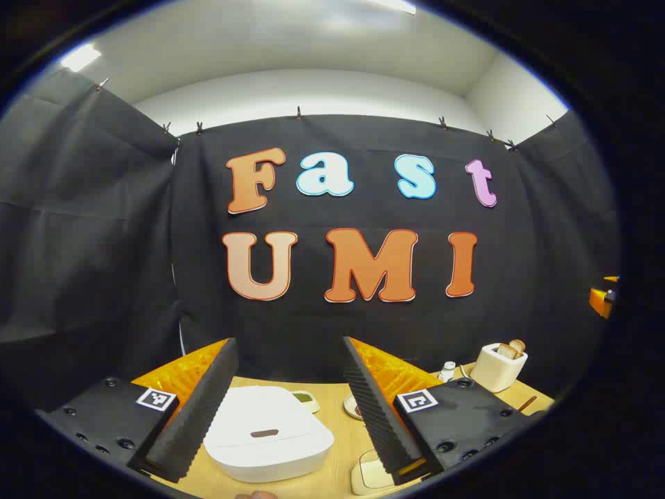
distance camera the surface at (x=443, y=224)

821 millimeters.

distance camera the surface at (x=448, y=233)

814 millimeters.

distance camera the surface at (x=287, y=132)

803 millimeters.

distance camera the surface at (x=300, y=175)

784 millimeters.

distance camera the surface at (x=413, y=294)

780 millimeters.

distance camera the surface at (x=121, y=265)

516 millimeters.

